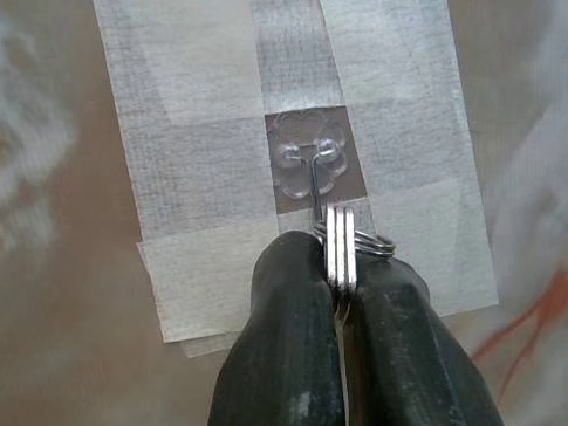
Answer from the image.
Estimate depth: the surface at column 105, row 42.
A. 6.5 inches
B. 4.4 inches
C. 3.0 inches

B. 4.4 inches

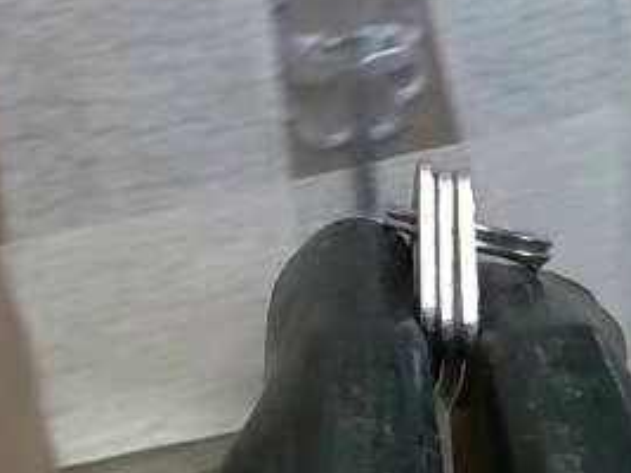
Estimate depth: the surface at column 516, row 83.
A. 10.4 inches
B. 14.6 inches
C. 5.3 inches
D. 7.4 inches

C. 5.3 inches

